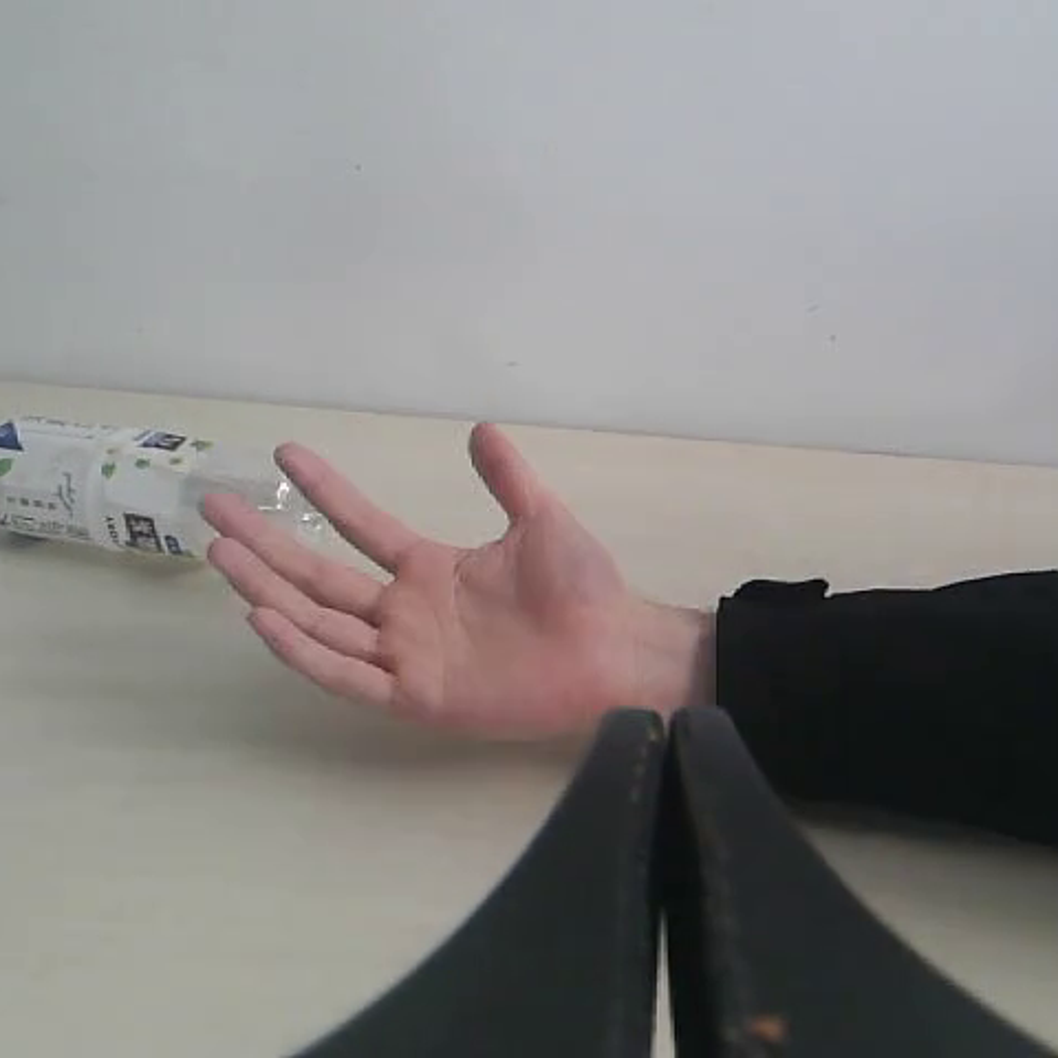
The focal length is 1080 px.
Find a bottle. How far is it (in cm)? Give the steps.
Location: (102, 486)
Edges: (140, 554), (152, 429)
Span in the image = sqrt((152 - 140)^2 + (554 - 429)^2) = 126 px
Real span: about 6.5 cm
Distance from the camera = focal length * real span / span in the image = 1080 * 6.5 / 126 = 55.7 cm
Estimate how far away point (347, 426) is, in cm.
71.7
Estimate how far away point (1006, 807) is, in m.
0.365
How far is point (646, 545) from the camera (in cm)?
61.4
